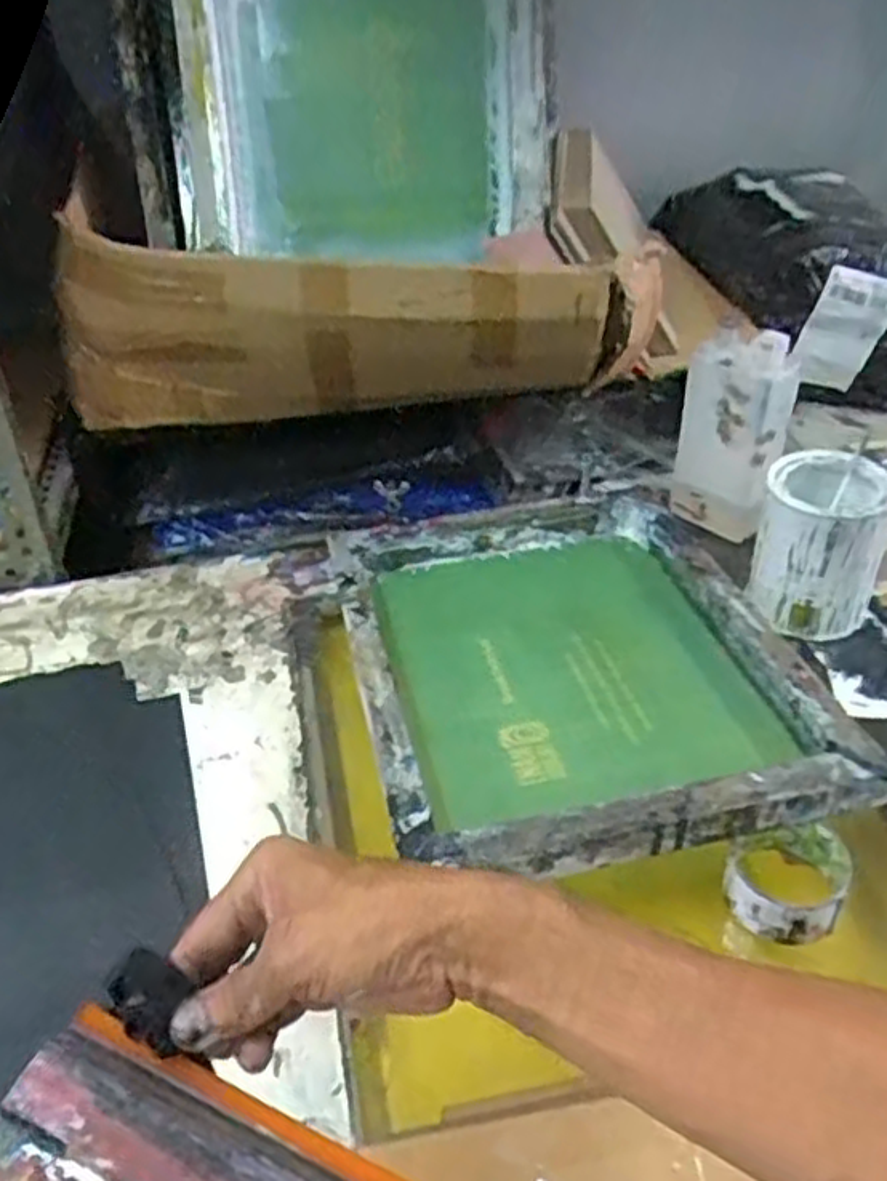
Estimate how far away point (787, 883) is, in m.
0.66
